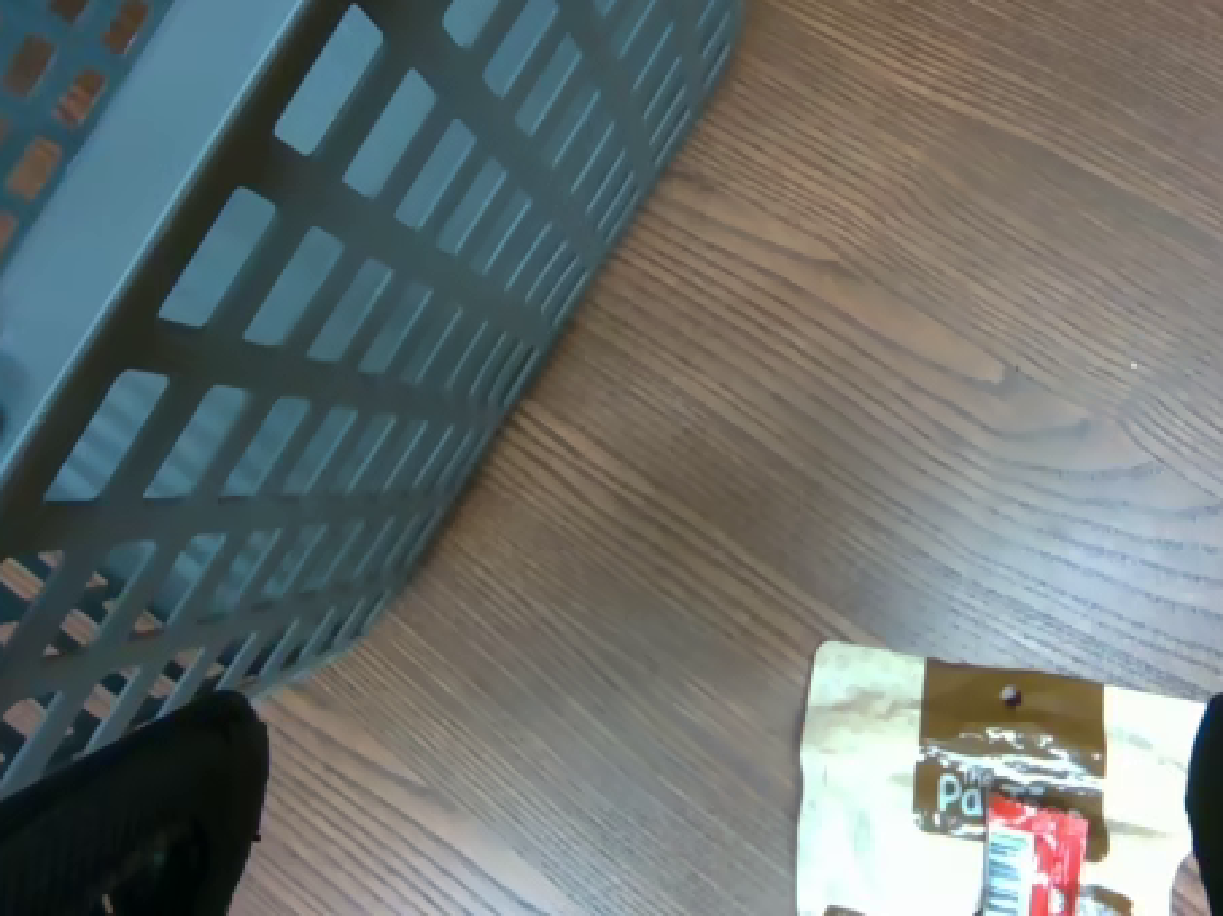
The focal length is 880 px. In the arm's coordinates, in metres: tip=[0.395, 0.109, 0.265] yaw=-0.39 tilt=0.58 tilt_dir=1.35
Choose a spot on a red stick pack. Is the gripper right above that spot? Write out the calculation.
Red stick pack: pixel (1033, 844)
Going straight down, the gripper lands at: (785, 590)
Offset right in the image ≈ 0.090 m
Offset up in the image ≈ -0.087 m
Image right, in the arm's axes = (cos(yaw), sin(yaw)) = (cos(-0.39), sin(-0.39)) = (0.925, -0.380)
Image up, in the arm's axes = (-sin(yaw), cos(yaw)) = (0.380, 0.925)
Move = offset right × image right + offset up × image up = 0.090 × (0.925, -0.380) + (-0.087) × (0.380, 0.925) = (0.050, -0.115) m
New position = tip + move = (0.395, 0.109) + (0.050, -0.115) = (0.445, -0.006) m
Length of the move = √(0.050² + (-0.115)²) = 0.125 m
Lined up (within 0.02 m)? 0.125 ≥ 0.02, so no
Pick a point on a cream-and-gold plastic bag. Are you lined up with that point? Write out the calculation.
Cream-and-gold plastic bag: pixel (933, 731)
Going straight down, the gripper lands at: (785, 590)
Offset right in the image ≈ 0.057 m
Offset up in the image ≈ -0.052 m
Image right, in the arm's axes = (cos(yaw), sin(yaw)) = (cos(-0.39), sin(-0.39)) = (0.925, -0.380)
Image up, in the arm's axes = (-sin(yaw), cos(yaw)) = (0.380, 0.925)
Move = offset right × image right + offset up × image up = 0.057 × (0.925, -0.380) + (-0.052) × (0.380, 0.925) = (0.033, -0.070) m
New position = tip + move = (0.395, 0.109) + (0.033, -0.070) = (0.428, 0.039) m
Length of the move = √(0.033² + (-0.070)²) = 0.077 m
Lined up (within 0.02 m)? 0.077 ≥ 0.02, so no
